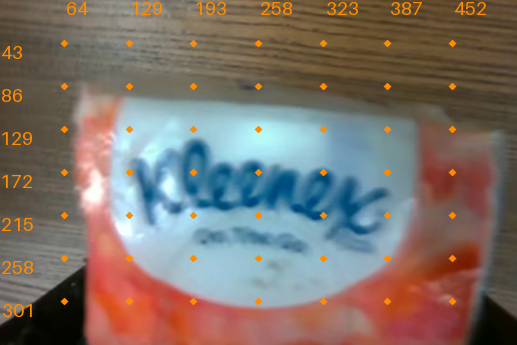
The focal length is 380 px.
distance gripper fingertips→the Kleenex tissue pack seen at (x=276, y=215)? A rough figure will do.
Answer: around 43 millimeters
